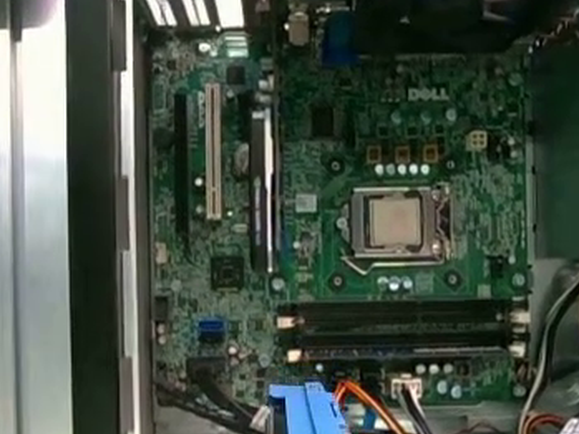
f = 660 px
**Question:** Measure pixel (518, 206) to pixel (450, 154), straight line. Answer in cm.
**Answer:** Straight line: 5.6 cm.

**Question:** Tell me which of pixel (165, 48) and pixel (385, 409) sits nearer to the lens.
**Answer:** Should be pixel (385, 409).

**Question:** Pixel (518, 206) or pixel (113, 73): which one is nearer the camera?
**Answer:** Pixel (113, 73), by the look of it.

**Question:** What's the z-distance of pixel (450, 154) from the camera in cm?
**Answer:** About 43.5 cm.

**Question:** what is distance of pixel (62, 352) to the camera
Answer in cm.
**Answer:** The camera is 43.8 cm from pixel (62, 352).

**Question:** Estimate the distance from the camera to pixel (95, 57). Answer in cm.
**Answer:** Approximately 27.8 cm.

